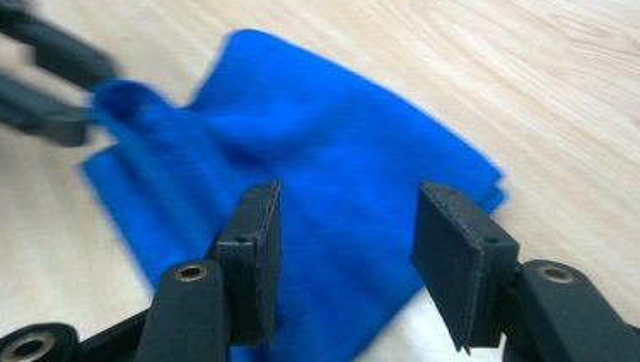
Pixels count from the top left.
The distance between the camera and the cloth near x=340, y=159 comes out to seventeen centimetres.
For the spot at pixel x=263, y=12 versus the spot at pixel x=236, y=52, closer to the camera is the spot at pixel x=236, y=52.
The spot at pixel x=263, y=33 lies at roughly nineteen centimetres from the camera.
